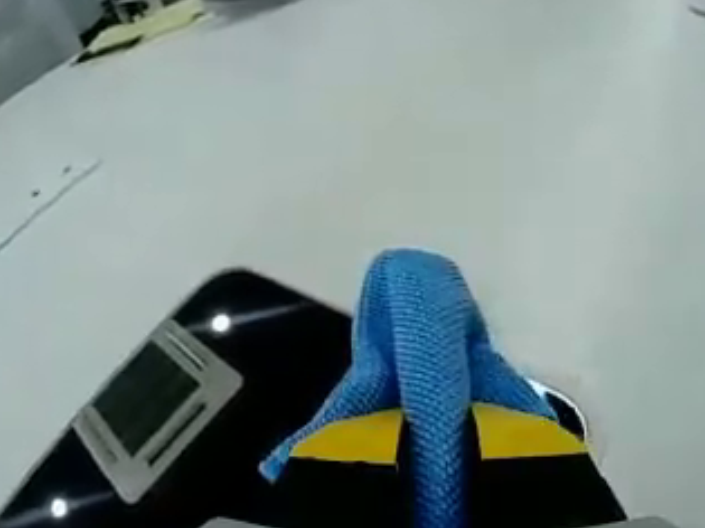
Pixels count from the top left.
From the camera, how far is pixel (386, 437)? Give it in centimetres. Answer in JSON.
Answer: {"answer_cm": 9.3}
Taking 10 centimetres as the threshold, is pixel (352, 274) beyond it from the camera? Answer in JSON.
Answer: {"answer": true}
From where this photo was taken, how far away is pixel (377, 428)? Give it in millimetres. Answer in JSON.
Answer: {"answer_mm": 98}
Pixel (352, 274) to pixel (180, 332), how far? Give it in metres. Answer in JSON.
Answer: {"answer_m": 0.075}
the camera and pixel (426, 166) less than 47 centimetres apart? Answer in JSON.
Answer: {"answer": true}
